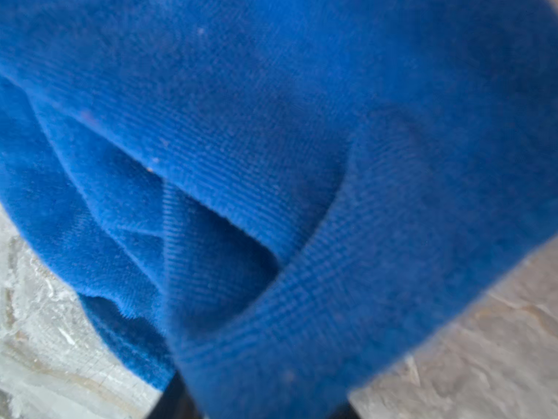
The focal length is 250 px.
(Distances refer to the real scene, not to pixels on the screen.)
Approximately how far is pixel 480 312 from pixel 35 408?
226mm

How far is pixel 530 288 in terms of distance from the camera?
0.086 metres

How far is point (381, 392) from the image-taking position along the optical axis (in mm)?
99

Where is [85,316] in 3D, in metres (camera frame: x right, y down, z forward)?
(-0.096, 0.050, 0.113)

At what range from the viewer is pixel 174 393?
63 mm

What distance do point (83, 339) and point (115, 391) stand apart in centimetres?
3.0

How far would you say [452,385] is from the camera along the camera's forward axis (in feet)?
0.312

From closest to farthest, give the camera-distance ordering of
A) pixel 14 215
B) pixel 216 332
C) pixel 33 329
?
1. pixel 216 332
2. pixel 14 215
3. pixel 33 329

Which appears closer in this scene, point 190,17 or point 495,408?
point 190,17

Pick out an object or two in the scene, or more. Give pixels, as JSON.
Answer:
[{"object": "blue towel", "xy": [259, 101]}]

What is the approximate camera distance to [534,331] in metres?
0.088

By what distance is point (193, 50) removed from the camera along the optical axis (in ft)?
0.198

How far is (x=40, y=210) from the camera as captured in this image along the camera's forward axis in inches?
3.46

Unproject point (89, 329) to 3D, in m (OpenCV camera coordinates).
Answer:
(-0.094, 0.056, 0.114)

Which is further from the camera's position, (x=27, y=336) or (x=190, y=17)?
(x=27, y=336)

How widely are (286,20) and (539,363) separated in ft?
0.411

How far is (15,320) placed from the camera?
12.1 cm
